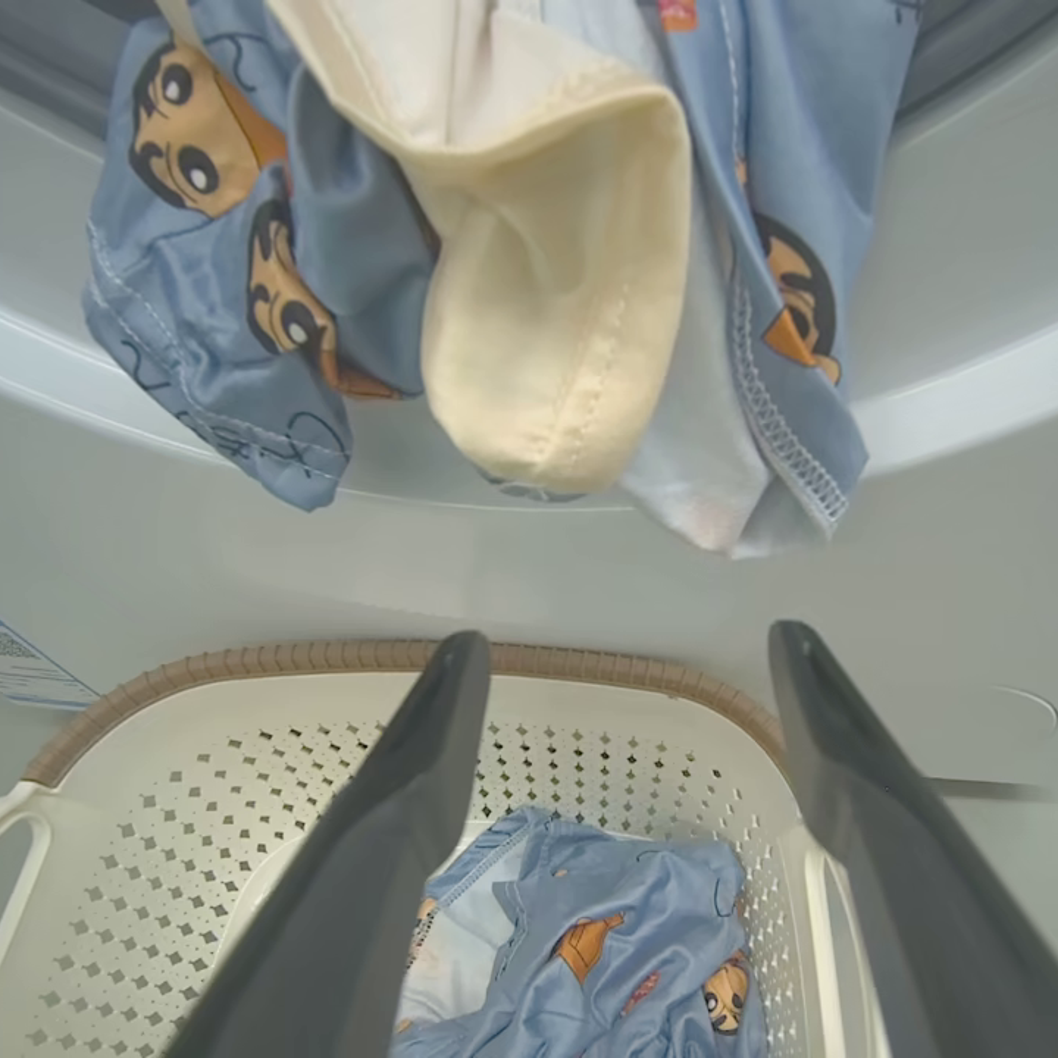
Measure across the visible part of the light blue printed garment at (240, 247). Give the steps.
True size ≈ 7.8 cm
Endpoints: (113, 93), (363, 396)
Size in pixels = sqrt((363 - 113)^2 + (396 - 93)^2) = 393 px
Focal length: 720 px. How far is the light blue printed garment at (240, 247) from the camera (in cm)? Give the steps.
Depth = focal length * true size / size in pixels = 720 * 7.8 / 393 = 14.3 cm
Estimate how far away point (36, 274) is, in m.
0.184
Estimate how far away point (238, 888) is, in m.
0.344
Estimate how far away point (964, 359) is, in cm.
18.3
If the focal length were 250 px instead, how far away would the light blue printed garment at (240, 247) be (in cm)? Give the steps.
Depth = focal length * true size / size in pixels = 250 * 7.8 / 393 = 5.0 cm
